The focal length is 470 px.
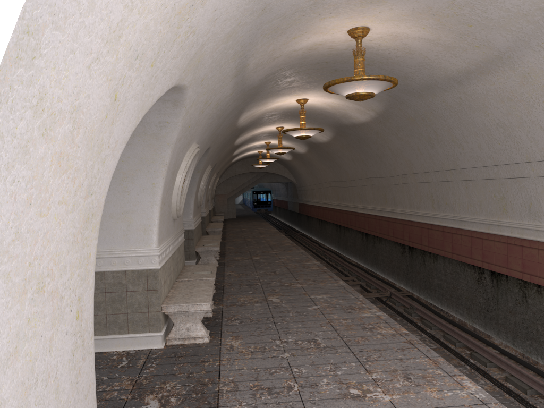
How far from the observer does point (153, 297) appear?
574 cm

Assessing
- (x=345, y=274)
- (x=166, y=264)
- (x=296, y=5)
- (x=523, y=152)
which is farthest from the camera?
(x=345, y=274)

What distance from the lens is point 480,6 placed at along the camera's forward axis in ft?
17.2

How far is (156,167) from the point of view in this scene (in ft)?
18.1

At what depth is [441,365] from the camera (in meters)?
4.90

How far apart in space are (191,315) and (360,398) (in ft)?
8.21

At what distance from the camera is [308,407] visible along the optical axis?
406cm

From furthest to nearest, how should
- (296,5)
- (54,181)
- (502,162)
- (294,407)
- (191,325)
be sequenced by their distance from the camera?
1. (502,162)
2. (191,325)
3. (296,5)
4. (294,407)
5. (54,181)

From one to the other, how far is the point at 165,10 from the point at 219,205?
29393 millimetres

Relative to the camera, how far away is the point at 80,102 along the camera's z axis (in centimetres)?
212

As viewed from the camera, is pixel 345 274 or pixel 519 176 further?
pixel 345 274

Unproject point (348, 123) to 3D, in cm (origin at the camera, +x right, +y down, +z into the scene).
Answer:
(209, -219, 1280)

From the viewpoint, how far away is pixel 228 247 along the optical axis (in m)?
15.7

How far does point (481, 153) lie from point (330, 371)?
5.26 m

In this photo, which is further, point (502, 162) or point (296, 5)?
point (502, 162)

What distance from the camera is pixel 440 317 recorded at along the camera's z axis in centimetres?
1023

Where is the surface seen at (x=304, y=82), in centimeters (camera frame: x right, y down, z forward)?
(63, -241, 930)

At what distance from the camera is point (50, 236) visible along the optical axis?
2172 mm

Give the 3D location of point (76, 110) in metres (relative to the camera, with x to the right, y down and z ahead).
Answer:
(-0.87, -0.42, 2.11)

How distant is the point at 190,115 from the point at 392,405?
366 centimetres

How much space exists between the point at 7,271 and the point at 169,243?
4.98 m

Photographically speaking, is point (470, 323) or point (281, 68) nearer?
point (281, 68)

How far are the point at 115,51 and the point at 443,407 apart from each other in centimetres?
372
